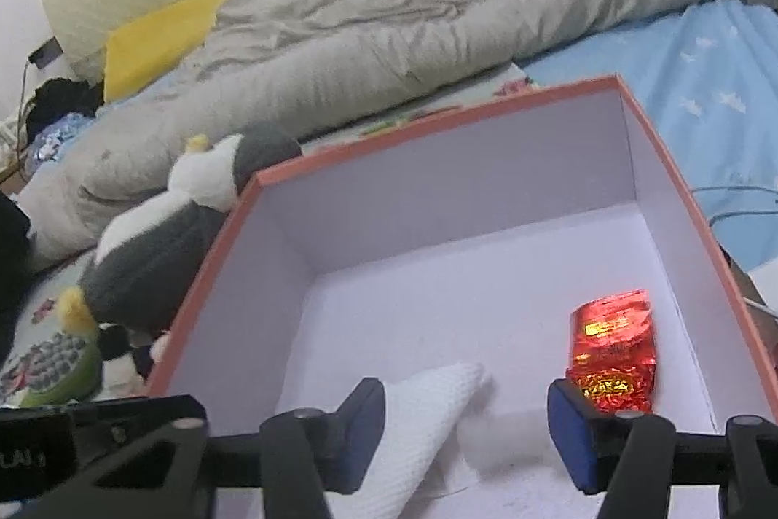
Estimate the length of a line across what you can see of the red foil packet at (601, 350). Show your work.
Physical size ≈ 5.1 cm
Opposite edges: (571, 350), (655, 350)
Size in pixels = 655 − 571 = 84 px
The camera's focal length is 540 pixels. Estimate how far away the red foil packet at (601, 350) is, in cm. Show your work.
Distance = focal length × physical size ÷ size in pixels = 540 × 5.1 ÷ 84 = 32.8 cm
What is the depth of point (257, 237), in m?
0.410
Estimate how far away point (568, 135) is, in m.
0.396
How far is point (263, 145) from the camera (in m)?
0.520
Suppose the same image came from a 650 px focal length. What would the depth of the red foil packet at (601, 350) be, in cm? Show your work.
Distance = focal length × physical size ÷ size in pixels = 650 × 5.1 ÷ 84 = 39.5 cm
